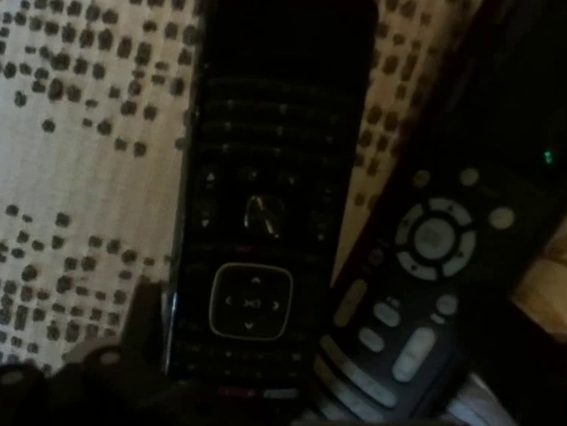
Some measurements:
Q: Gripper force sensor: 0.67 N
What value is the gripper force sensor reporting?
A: The gripper force sensor reads 0.67 N.
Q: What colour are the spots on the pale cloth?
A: Dark grey or brown
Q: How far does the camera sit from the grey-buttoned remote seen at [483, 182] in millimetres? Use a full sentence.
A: The estimated depth of the grey-buttoned remote seen at [483, 182] from the camera is 178 mm.
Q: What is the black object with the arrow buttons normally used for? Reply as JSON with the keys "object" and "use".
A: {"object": "remote control", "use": "operating a TV or similar device from a distance"}
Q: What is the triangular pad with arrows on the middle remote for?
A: The arrow pad is square, not triangular.
